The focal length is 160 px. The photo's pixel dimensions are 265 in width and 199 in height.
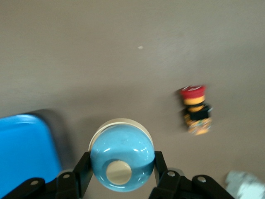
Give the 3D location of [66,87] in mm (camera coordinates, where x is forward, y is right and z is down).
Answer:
(274, -114, -21)

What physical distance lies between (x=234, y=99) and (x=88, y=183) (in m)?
0.27

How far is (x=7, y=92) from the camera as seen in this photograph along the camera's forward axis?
272 mm

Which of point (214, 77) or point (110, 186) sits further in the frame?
point (214, 77)

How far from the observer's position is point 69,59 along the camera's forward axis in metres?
0.27

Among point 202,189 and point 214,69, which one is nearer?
point 202,189

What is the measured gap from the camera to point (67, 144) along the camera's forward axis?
0.29 metres

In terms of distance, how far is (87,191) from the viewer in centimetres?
30.5

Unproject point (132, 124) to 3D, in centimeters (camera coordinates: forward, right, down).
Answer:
(14.7, -0.1, 2.2)

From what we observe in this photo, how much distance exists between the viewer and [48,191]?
103mm

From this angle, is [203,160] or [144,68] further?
[203,160]

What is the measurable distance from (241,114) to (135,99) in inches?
7.72

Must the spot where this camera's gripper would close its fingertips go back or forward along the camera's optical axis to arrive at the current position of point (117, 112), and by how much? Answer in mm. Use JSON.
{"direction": "forward", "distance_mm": 119}

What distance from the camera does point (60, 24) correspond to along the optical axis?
0.26 meters

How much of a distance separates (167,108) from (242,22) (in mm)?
189

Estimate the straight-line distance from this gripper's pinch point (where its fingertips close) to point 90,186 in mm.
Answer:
190

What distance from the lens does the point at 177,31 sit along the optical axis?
26.4 centimetres

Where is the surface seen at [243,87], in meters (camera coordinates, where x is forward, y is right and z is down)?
(0.282, 0.196, -0.022)

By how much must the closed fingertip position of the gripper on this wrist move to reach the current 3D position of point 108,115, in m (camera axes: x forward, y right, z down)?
(0.119, -0.033, -0.033)

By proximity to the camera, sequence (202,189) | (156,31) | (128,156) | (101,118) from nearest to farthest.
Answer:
(202,189) < (128,156) < (156,31) < (101,118)

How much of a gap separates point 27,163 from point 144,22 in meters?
0.32

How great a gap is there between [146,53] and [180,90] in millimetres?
85

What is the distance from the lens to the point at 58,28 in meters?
0.26

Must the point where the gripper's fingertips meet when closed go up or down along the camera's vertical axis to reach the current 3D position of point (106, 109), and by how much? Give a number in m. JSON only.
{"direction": "up", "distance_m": 0.044}

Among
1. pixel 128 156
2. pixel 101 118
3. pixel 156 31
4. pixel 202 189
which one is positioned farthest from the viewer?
pixel 101 118

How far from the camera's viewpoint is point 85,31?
261 mm

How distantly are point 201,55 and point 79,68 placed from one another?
209 mm
